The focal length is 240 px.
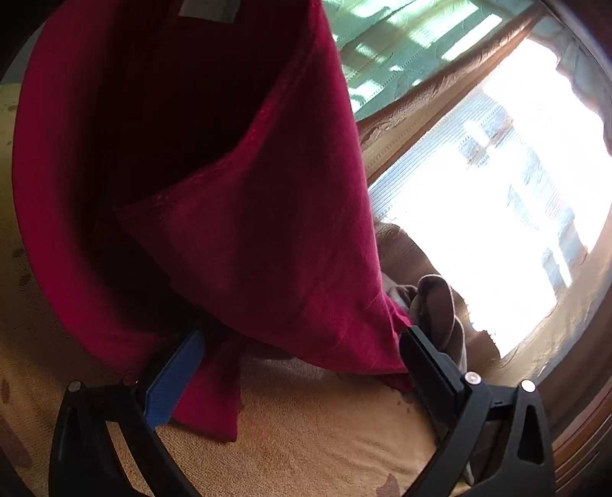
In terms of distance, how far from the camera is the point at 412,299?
372 millimetres

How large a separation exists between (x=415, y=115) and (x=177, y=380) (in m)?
0.525

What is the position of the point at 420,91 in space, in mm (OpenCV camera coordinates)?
(212, -297, 300)

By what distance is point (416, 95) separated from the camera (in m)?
0.302

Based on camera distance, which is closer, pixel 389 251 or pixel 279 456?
pixel 279 456

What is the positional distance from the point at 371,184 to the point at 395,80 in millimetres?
276

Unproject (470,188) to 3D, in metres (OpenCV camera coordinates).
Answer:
(0.365, -0.153, 0.397)

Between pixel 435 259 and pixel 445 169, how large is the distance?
0.198m

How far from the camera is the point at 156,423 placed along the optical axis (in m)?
0.053

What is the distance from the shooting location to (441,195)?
420 millimetres

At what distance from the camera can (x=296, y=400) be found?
165mm

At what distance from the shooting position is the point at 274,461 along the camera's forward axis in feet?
0.355

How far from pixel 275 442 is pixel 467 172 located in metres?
0.548

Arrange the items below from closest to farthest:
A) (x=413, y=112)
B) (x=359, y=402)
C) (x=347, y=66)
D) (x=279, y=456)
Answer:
(x=279, y=456) → (x=359, y=402) → (x=413, y=112) → (x=347, y=66)

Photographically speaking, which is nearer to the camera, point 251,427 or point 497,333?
point 251,427

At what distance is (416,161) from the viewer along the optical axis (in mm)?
409

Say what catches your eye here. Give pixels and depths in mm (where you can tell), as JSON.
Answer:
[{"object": "grey-brown garment", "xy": [439, 306], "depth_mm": 312}, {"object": "yellow paw-print cover", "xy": [314, 432], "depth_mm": 148}, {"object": "red garment", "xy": [237, 213]}, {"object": "pale label", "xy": [208, 7]}]

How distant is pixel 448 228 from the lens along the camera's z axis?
1.438 ft
